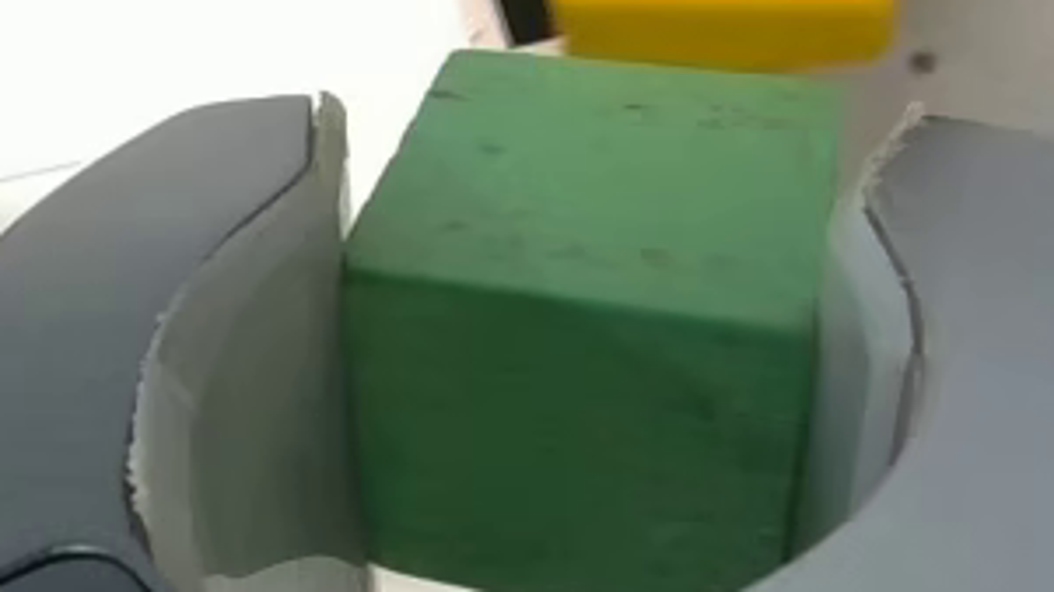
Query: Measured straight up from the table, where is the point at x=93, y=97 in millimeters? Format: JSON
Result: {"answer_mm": 0}
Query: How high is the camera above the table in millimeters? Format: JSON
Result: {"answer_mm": 237}
